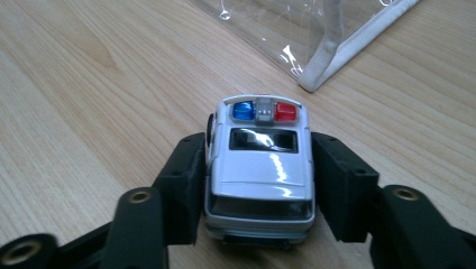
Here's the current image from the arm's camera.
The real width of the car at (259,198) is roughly 1.3 inches.
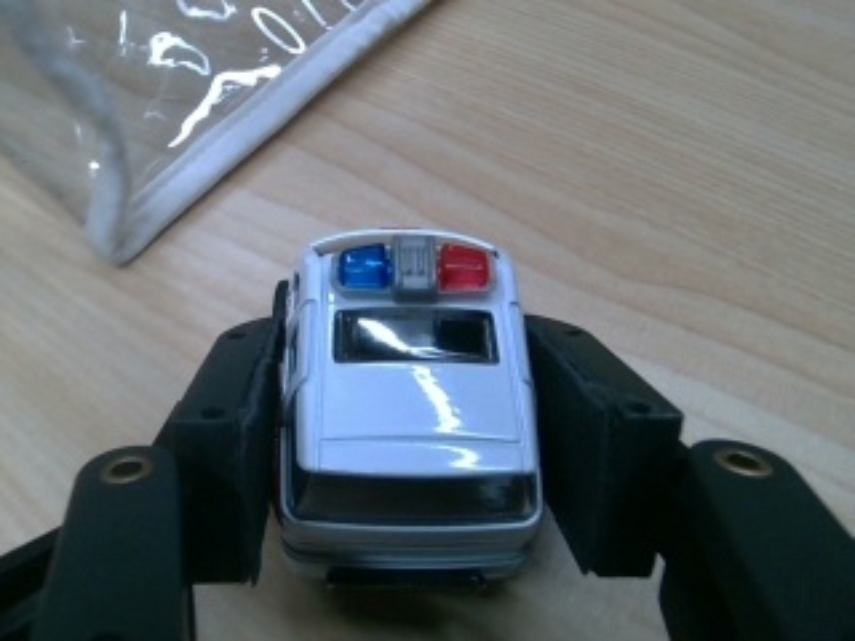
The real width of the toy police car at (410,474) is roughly 1.3 inches.
